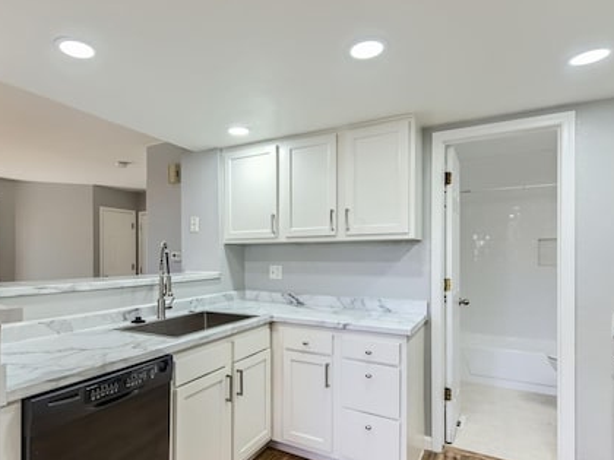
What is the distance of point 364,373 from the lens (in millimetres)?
2183

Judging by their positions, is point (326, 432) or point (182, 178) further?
point (182, 178)

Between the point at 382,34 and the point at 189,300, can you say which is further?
the point at 189,300

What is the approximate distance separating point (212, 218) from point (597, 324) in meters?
2.58

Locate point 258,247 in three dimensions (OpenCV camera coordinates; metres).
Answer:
(-0.44, 0.16, 3.22)

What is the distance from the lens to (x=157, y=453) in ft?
4.83

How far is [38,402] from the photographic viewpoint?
1052 millimetres

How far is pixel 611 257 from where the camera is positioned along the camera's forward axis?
2.30 m

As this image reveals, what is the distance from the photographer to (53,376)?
113cm

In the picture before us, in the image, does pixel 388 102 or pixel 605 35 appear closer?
pixel 605 35

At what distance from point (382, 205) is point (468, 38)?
1.07 metres

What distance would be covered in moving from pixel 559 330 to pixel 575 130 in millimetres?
1145

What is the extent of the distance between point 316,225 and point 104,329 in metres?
1.51

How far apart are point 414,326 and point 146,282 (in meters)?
1.64

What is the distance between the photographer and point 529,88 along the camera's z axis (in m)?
2.19

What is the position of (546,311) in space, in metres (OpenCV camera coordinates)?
(2.36, 0.85, 4.12)

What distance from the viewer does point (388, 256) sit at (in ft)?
9.12

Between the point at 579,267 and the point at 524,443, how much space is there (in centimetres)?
128

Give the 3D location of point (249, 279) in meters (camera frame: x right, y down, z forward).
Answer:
(-0.52, 0.44, 3.23)

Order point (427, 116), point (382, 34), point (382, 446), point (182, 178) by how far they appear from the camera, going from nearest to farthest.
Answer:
point (382, 34) → point (382, 446) → point (427, 116) → point (182, 178)

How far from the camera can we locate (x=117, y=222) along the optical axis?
621 centimetres

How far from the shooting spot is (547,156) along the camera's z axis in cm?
420

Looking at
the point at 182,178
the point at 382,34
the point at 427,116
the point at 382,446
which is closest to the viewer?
the point at 382,34
